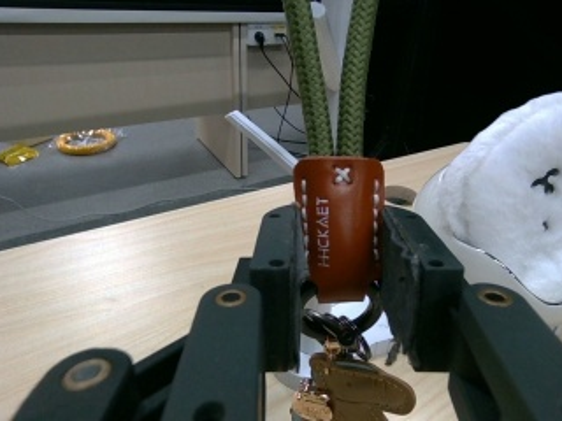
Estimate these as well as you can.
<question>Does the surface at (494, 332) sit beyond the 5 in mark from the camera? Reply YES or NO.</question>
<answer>NO</answer>
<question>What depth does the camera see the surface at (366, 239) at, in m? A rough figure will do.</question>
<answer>about 0.11 m</answer>
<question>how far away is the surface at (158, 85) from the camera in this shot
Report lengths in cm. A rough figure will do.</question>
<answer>about 145 cm</answer>
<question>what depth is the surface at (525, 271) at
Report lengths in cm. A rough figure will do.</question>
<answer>about 23 cm</answer>
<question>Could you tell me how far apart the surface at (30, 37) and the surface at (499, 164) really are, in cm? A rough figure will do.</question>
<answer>about 140 cm</answer>
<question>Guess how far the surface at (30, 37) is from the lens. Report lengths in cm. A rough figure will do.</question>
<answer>about 119 cm</answer>
